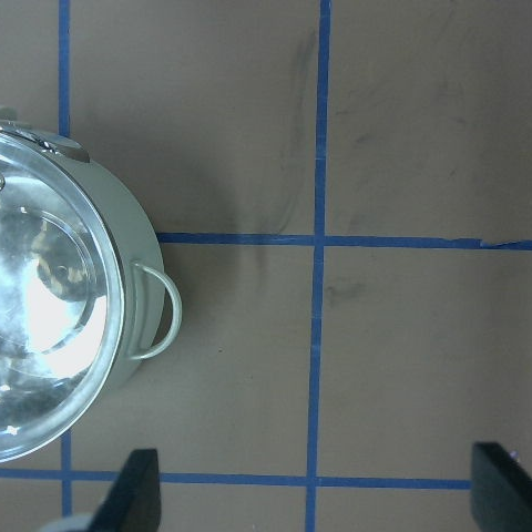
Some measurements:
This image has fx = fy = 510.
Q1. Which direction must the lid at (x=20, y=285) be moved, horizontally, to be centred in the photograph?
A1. right

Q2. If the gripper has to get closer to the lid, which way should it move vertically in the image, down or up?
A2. up

